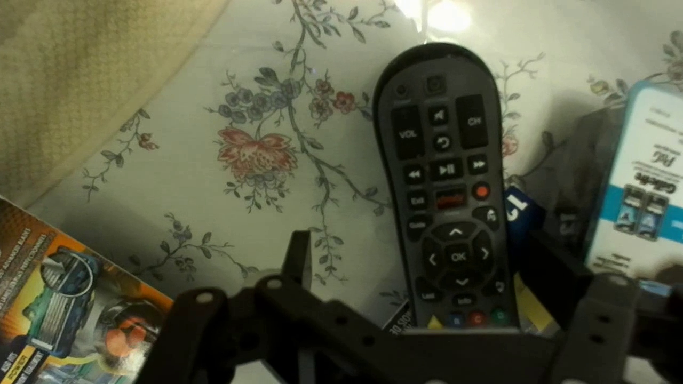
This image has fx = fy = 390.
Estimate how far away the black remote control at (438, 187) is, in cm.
15.2
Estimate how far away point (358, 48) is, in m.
0.178
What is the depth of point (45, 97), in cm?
17.2
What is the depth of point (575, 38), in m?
0.173
